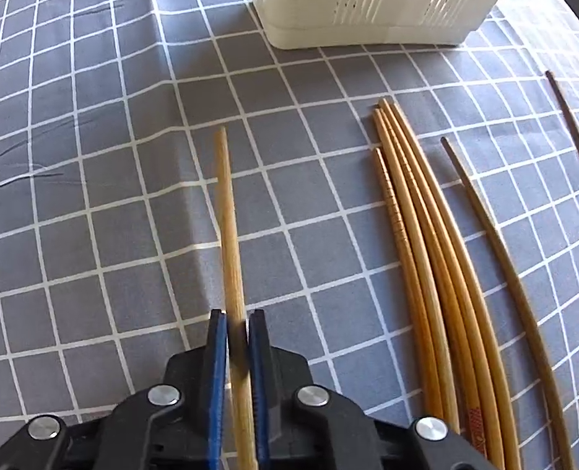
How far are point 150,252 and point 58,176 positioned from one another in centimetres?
5.8

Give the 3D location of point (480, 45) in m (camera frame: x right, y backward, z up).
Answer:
(0.134, -0.211, 0.125)

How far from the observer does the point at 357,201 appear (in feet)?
0.538

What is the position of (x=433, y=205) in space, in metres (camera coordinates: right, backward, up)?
(0.066, -0.166, 0.013)

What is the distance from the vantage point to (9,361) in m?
0.122

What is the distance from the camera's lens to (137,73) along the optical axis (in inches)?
6.59

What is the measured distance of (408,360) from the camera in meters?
0.149

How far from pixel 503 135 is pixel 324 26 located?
118mm

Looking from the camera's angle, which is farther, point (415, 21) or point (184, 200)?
point (415, 21)

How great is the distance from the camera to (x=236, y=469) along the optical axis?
126mm

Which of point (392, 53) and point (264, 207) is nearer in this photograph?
point (264, 207)

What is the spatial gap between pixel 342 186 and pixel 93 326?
120 mm

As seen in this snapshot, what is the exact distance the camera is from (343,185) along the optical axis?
16.5cm

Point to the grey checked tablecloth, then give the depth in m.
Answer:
(41, 171), 0.147 m

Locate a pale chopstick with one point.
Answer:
[230,220]

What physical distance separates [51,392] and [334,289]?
0.124 metres

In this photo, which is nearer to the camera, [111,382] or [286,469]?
[286,469]

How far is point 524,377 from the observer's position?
0.154 meters

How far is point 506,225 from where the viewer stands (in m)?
0.175
